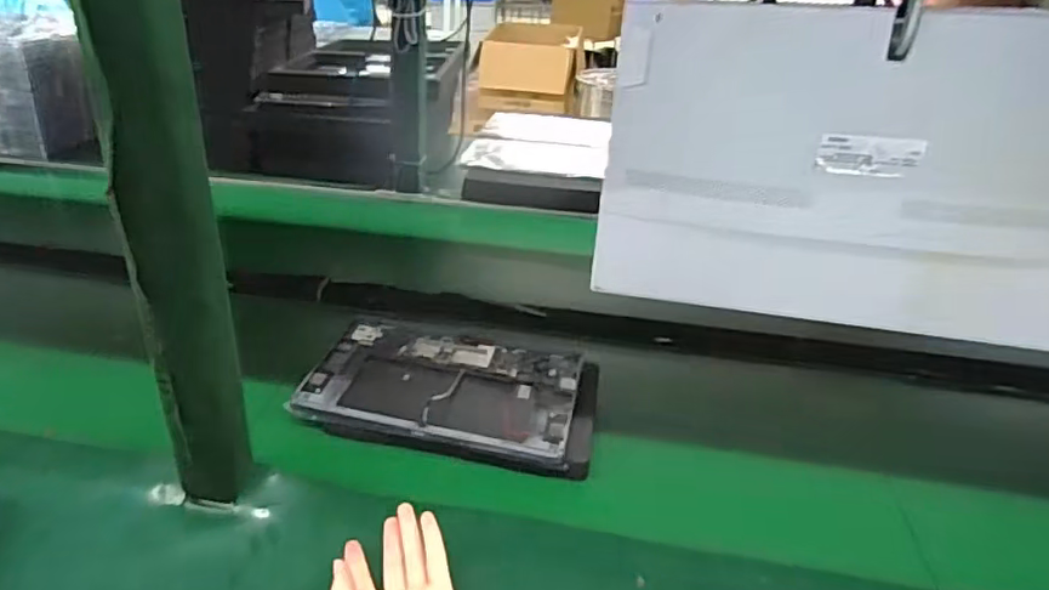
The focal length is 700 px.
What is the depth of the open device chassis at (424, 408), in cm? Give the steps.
Edge pixels: (296, 386), (593, 434)
Actual span: about 29.7 cm
Apparent span = sqrt((593 - 296)^2 + (434 - 386)^2) = 301 px
Depth = focal length * actual span / apparent span = 700 * 29.7 / 301 = 69.1 cm
